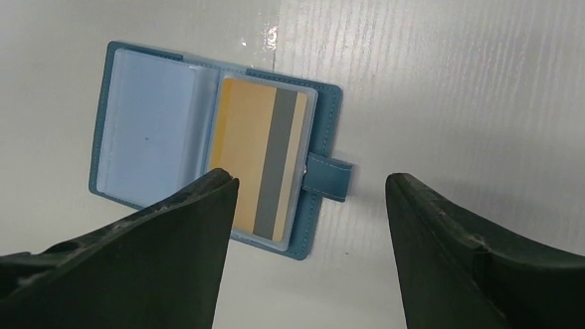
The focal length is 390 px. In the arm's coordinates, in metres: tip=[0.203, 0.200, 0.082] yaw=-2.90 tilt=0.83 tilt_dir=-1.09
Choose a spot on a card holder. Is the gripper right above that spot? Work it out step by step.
Card holder: at (157, 122)
Where the gripper would land: (344, 154)
Gap right in the image: about -0.116 m
Gap up in the image: about 0.016 m
Image right, in the arm's axes = (cos(yaw), sin(yaw)) = (cos(-2.90), sin(-2.90)) = (-0.971, -0.239)
Image up, in the arm's axes = (-sin(yaw), cos(yaw)) = (0.239, -0.971)
Move = gap right * image right + gap up * image up = -0.116 * (-0.971, -0.239) + 0.016 * (0.239, -0.971) = (0.116, 0.012) m
Goal = tip + move = (0.203, 0.200) + (0.116, 0.012) = (0.319, 0.212) m
Length of the move = sqrt(0.116^2 + 0.012^2) = 0.117 m
Lined up (within 0.02 m)? 0.117 >= 0.02, so no
